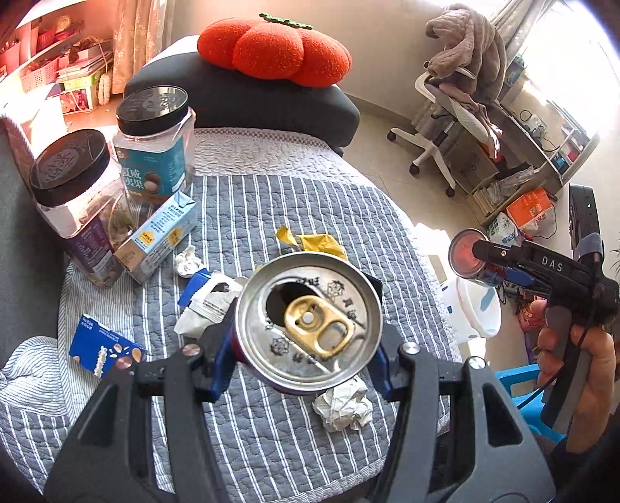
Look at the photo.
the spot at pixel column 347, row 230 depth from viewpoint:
15.8 in
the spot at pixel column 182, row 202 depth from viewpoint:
10.4 in
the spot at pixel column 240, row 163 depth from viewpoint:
15.4 in
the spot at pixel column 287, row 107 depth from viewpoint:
17.3 in
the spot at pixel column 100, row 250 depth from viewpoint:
7.3 in
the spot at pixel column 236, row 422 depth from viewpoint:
8.1 in
